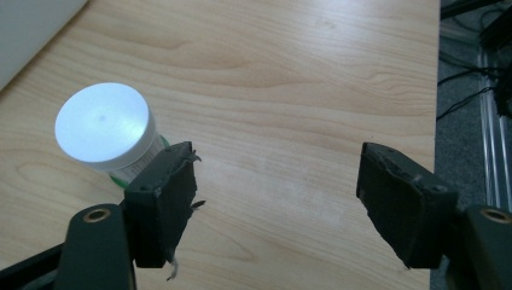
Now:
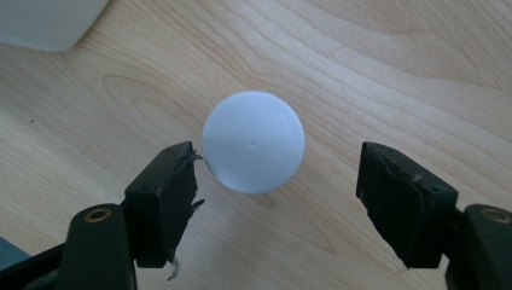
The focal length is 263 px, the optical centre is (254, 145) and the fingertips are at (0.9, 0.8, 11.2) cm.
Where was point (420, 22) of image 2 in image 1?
[248, 58]
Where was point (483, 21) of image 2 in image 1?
[287, 50]
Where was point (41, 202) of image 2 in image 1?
out of view
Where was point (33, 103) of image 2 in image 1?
out of view
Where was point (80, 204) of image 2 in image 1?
out of view
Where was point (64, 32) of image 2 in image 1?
out of view
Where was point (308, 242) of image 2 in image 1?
[225, 257]
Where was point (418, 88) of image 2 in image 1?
[266, 95]
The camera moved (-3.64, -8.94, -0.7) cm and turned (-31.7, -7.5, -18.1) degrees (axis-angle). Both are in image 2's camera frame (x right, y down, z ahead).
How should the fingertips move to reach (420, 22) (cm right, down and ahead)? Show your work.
Same point in image 1: (248, 58)
Lens distortion: small
Corrected for the turn = (248, 58) rotated by (31.7, 7.5, 18.1) degrees = (360, -158)
Disparity in y = -158 - 22 = -180 px
Pixels from centre = -158 - 145 = -303 px
Depth = (focal length · move down - pixels from centre · move ahead) / disparity = (263 · (-8.94) - (-303) · (-0.7)) / (-180) = (-2351.22 - 212.1) / (-180) = -2563.32 / (-180) = 14.2 cm
Right of the camera = (x - centre x) · depth / focal length = (420 - 254) · 14.2 / 263 = 9.0 cm
Down from the camera = (y - centre y) · depth / focal length = (22 - 145) · 14.2 / 263 = -6.6 cm
Offset = (right, down, depth) - fingertips = (9.0, -6.6, 14.2) - (0.9, 0.8, 11.2) = (8.1, -7.4, 3.0) cm
Between the fingers? no
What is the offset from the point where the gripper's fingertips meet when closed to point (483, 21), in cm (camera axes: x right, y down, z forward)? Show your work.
Same point in image 1: (287, 50)
Lens distortion: small
Corrected for the turn = (287, 50) rotated by (31.7, 7.5, 18.1) degrees = (424, -158)
Disparity in y = -158 - 21 = -179 px
Pixels from centre = -158 - 145 = -303 px
Depth = (focal length · move down - pixels from centre · move ahead) / disparity = (263 · (-8.94) - (-303) · (-0.7)) / (-179) = (-2351.22 - 212.1) / (-179) = -2563.32 / (-179) = 14.3 cm
Right of the camera = (x - centre x) · depth / focal length = (483 - 254) · 14.3 / 263 = 12.5 cm
Down from the camera = (y - centre y) · depth / focal length = (21 - 145) · 14.3 / 263 = -6.7 cm
Offset = (right, down, depth) - fingertips = (12.5, -6.7, 14.3) - (0.9, 0.8, 11.2) = (11.6, -7.5, 3.1) cm
Between the fingers? no
